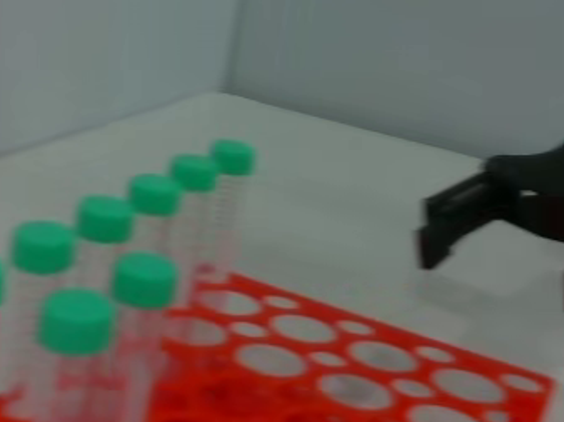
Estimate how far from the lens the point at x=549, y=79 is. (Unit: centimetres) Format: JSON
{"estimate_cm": 91.9}
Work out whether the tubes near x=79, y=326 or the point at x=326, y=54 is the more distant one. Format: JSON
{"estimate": "point at x=326, y=54"}
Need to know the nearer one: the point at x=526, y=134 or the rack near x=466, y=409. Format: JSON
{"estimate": "rack near x=466, y=409"}
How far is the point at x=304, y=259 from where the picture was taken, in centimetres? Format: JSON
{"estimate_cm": 65.5}
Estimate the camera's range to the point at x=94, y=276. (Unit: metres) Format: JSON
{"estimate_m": 0.367}
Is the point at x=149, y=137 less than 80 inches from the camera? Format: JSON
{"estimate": true}
